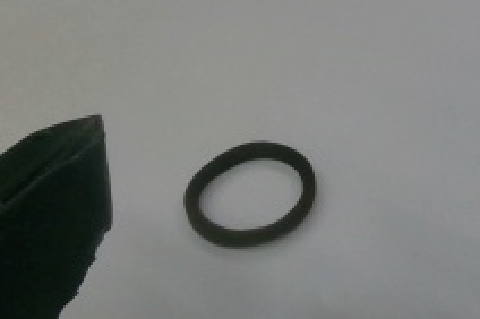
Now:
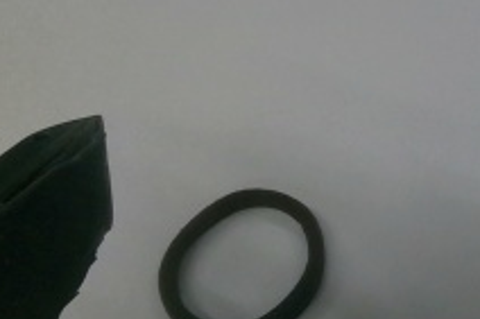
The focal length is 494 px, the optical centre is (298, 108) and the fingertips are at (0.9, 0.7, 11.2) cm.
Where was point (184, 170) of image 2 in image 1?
[206, 129]
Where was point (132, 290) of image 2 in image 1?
[161, 209]
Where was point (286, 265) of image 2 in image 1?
[286, 197]
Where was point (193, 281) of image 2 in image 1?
[210, 203]
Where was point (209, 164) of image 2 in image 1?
[226, 126]
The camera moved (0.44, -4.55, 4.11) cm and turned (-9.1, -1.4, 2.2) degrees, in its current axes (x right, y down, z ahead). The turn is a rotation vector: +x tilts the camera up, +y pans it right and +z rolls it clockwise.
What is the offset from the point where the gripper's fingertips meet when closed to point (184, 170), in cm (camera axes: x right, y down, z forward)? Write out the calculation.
Match in image 1: (206, 129)
Lens distortion: small
Corrected for the turn = (206, 129) rotated by (9.1, 1.4, -2.2) degrees = (217, 54)
Disparity in y = 54 − 170 = -116 px
Pixels from centre = 54 − 108 = -54 px
Depth = (focal length × move down − pixels from centre × move ahead) ÷ disparity = (494 × (-4.55) − (-54) × 4.11) ÷ (-116) = (-2247.7 − (-221.94)) ÷ (-116) = -2025.76 ÷ (-116) = 17.5 cm
Right of the camera = (x − centre x) × depth ÷ focal length = (184 − 298) × 17.5 ÷ 494 = -4.0 cm
Down from the camera = (y − centre y) × depth ÷ focal length = (170 − 108) × 17.5 ÷ 494 = 2.2 cm
Offset = (right, down, depth) − fingertips = (-4.0, 2.2, 17.5) − (0.9, 0.7, 11.2) = (-4.9, 1.5, 6.3) cm
Between the fingers? no
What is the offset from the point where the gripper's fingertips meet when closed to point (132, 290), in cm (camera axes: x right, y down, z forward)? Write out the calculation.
Match in image 1: (161, 209)
Lens distortion: small
Corrected for the turn = (161, 209) rotated by (9.1, 1.4, -2.2) degrees = (179, 134)
Disparity in y = 134 − 290 = -156 px
Pixels from centre = 134 − 108 = 26 px
Depth = (focal length × move down − pixels from centre × move ahead) ÷ disparity = (494 × (-4.55) − 26 × 4.11) ÷ (-156) = (-2247.7 − 106.86) ÷ (-156) = -2354.56 ÷ (-156) = 15.1 cm
Right of the camera = (x − centre x) × depth ÷ focal length = (132 − 298) × 15.1 ÷ 494 = -5.1 cm
Down from the camera = (y − centre y) × depth ÷ focal length = (290 − 108) × 15.1 ÷ 494 = 5.6 cm
Offset = (right, down, depth) − fingertips = (-5.1, 5.6, 15.1) − (0.9, 0.7, 11.2) = (-6.0, 4.9, 3.9) cm
Between the fingers? no
